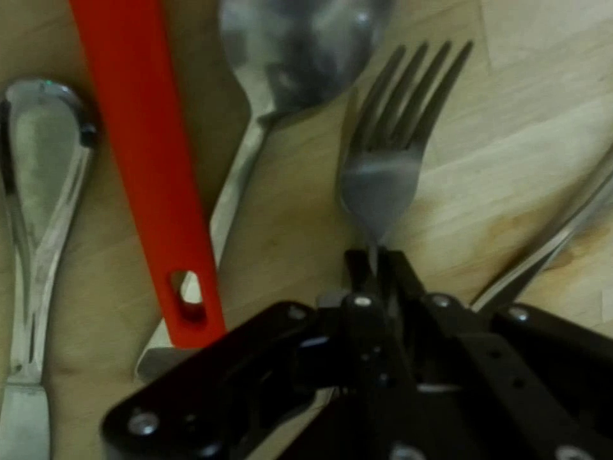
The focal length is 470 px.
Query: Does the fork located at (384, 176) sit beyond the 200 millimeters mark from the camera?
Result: No
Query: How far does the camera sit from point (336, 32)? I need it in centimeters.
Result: 11.7 centimeters
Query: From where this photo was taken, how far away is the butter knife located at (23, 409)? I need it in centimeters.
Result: 18.4 centimeters
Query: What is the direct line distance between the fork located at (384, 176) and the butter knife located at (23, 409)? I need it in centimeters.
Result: 16.9 centimeters
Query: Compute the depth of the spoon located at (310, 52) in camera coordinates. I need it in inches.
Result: 4.7 inches
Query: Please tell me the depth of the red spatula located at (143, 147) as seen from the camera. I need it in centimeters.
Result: 12.3 centimeters
